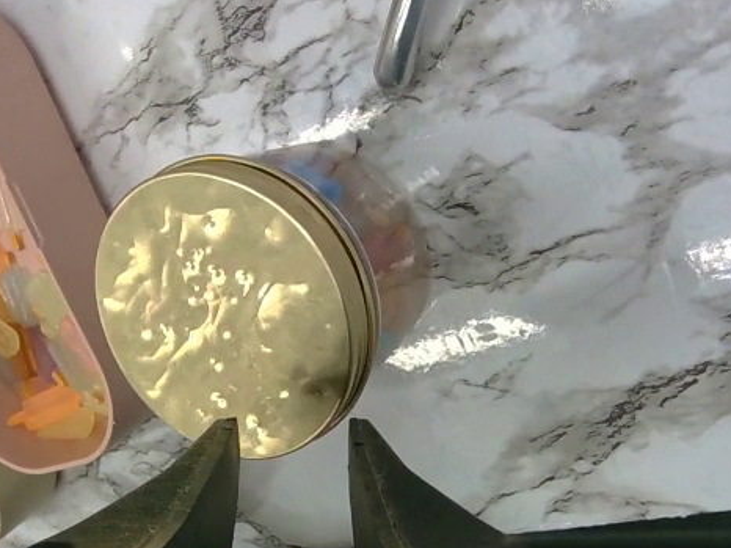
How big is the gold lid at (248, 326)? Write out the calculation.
Actual size ~ 7.9 cm
Edges: (156, 177), (316, 436)
Size in pixels = sqrt((316 - 156)**2 + (436 - 177)**2) = 304 px
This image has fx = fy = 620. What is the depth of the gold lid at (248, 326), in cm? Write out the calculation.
Depth = focal length * actual size / size in pixels = 620 * 7.9 / 304 = 16.1 cm
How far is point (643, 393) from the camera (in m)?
0.19
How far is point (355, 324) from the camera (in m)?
0.15
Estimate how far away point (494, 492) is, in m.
0.23
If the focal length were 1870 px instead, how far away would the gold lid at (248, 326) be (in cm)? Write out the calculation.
Depth = focal length * actual size / size in pixels = 1870 * 7.9 / 304 = 48.6 cm
